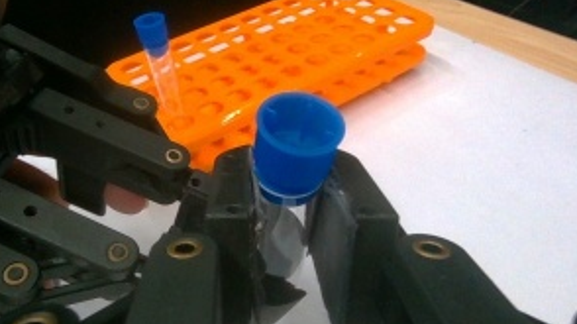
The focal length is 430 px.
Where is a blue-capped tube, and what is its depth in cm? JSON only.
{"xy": [150, 22], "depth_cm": 22.8}
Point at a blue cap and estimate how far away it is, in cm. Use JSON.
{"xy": [301, 124], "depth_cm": 7.9}
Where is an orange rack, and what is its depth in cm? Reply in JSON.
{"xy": [322, 42], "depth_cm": 33.6}
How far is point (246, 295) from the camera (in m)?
0.081
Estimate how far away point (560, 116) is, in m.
0.306
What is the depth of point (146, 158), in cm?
12.4
